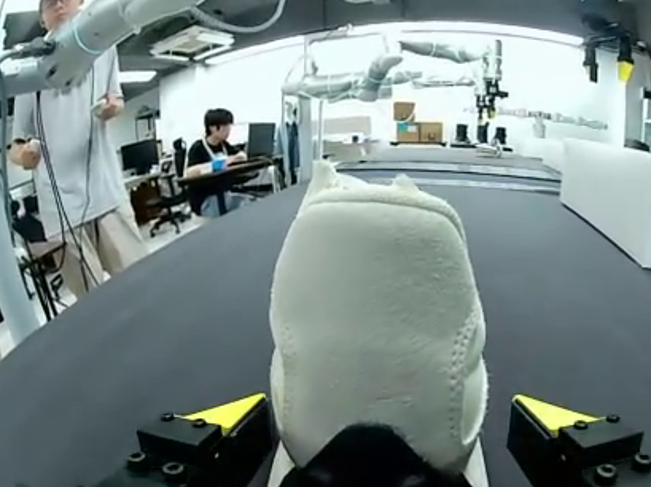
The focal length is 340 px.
Estimate the distance from the camera to the point at (304,16). (in m)
Around 4.24 m

Which is nearer to us in this shot, the point at (395,83) or the point at (250,62)?
The point at (395,83)

Which is farther away in this picture, the point at (355,126) or the point at (304,109)?
The point at (355,126)

distance from the point at (413,121) to the point at (304,16) (m)?
Around 2.40 m

camera to the point at (413,121) distance pls
(in m)
Around 4.12 m

Has the point at (156,271) got more than 0.66 m of space between it and the camera? Return a boolean.
False

If you stretched a string from the point at (250,62) straight to the point at (156,271), how long would it be (m)?
Around 5.45 m

